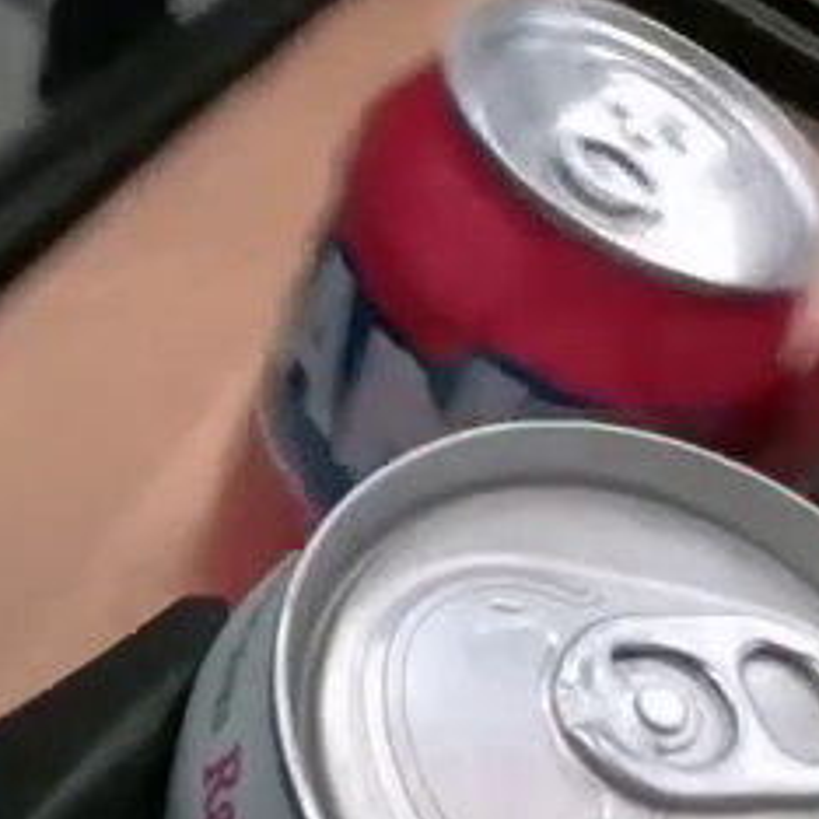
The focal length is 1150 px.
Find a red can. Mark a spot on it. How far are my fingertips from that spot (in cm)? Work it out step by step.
Where the fingertips would meet: at (564, 679), depth ≈ 10.9 cm
Red can: at (579, 250), depth ≈ 14.2 cm
Forward = object depth - fingertip depth = 14.2 - 10.9 = 3.3 cm
Right of the fingertips ≈ 0.5 cm
Down from the fingertips ≈ -4.7 cm
Straight-line distance = sqrt(forward^2 + right^2 + down^2) = sqrt(3.3^2 + 0.5^2 + (-4.7)^2) = 5.8 cm
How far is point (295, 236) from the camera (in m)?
0.303
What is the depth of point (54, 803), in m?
0.069
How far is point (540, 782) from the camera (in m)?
0.075
